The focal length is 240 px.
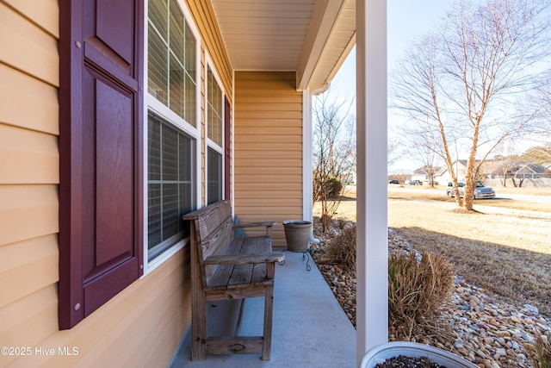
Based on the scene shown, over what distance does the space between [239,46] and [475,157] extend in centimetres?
411

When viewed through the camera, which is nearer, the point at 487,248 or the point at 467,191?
the point at 487,248

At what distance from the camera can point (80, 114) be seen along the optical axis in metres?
0.68

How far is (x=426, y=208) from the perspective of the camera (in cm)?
591

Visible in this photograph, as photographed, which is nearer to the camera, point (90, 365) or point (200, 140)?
point (90, 365)

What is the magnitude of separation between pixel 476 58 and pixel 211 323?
4.64 metres

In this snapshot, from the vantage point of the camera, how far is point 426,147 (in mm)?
4609

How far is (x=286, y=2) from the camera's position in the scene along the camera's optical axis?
2.51 meters

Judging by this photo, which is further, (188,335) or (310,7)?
(310,7)

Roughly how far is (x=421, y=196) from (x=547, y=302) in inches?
178

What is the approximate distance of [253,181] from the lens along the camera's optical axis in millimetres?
4133

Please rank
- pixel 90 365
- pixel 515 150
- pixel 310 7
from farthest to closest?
pixel 515 150 → pixel 310 7 → pixel 90 365

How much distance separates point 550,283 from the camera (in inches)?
99.0

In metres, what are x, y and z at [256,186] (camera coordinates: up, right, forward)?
(-0.04, -0.34, 4.14)

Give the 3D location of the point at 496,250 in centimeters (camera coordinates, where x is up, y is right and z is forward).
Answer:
(-94, 314, 340)

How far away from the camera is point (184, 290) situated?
174 centimetres

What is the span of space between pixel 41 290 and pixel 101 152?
0.40m

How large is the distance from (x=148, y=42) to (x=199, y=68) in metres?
0.90

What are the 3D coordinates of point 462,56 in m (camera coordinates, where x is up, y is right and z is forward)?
(1.86, 2.73, 3.48)

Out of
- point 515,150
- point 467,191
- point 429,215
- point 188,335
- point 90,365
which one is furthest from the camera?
point 429,215

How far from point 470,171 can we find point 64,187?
5332 millimetres

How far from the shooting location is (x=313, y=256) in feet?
12.0

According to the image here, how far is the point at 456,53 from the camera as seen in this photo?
3.54 m
